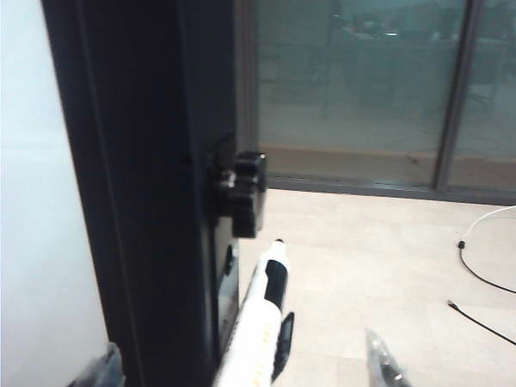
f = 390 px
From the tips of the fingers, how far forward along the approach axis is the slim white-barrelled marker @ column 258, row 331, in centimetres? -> 1.8
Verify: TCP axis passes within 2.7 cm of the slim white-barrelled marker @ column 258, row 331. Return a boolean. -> True
